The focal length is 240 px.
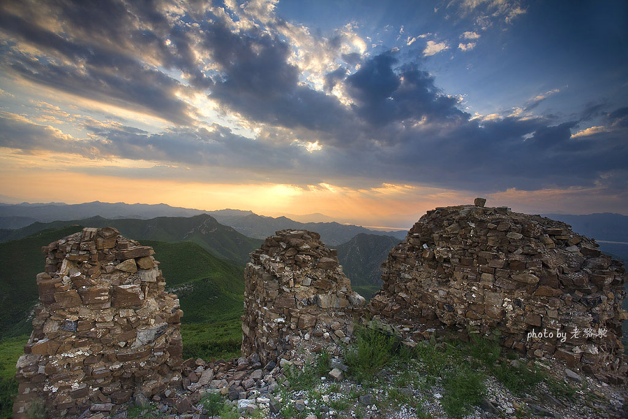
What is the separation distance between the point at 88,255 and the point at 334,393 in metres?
6.34

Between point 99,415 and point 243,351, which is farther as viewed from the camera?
point 243,351

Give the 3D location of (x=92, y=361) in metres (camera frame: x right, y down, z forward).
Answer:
(-4.93, 3.38, 5.29)

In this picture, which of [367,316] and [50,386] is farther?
[367,316]

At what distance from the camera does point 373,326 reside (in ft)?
22.4

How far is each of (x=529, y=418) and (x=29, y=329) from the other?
137 ft

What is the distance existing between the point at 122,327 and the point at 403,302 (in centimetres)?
856

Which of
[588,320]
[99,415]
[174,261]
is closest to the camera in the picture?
[99,415]

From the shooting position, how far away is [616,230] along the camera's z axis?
51.2 m

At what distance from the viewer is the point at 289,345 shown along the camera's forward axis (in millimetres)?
6777

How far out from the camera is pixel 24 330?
81.5 ft

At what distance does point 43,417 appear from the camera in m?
4.81

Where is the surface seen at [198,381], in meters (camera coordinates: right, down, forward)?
(-2.98, 4.45, 6.14)

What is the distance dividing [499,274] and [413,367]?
401 cm

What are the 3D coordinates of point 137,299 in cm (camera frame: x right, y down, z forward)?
(-432, 218, 580)

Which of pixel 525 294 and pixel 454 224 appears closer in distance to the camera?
pixel 525 294

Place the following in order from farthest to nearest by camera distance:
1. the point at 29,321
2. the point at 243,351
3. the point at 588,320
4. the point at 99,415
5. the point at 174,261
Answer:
the point at 174,261
the point at 29,321
the point at 243,351
the point at 588,320
the point at 99,415

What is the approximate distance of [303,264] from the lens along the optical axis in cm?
759

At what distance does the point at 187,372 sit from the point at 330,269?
4.82 m

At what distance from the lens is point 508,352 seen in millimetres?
6613

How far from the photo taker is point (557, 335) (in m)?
6.17

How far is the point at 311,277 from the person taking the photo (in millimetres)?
7609

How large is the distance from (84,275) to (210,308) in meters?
29.2
